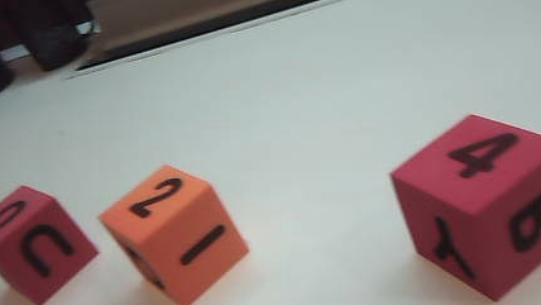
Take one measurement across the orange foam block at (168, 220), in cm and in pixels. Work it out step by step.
True size ≈ 7.1 cm
Edge pixels: (140, 184), (217, 281)
Size in the image = √((217 - 140)² + (281 - 184)²) = 124 px
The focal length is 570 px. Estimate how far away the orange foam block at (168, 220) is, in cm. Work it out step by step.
Distance = focal length · true size / size in the image = 570 · 7.1 / 124 = 32.6 cm
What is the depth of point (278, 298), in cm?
29.5
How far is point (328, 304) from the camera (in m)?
0.28
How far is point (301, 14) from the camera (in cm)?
60.4
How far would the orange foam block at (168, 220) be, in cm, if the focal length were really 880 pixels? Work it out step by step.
Distance = focal length · true size / size in the image = 880 · 7.1 / 124 = 50.4 cm
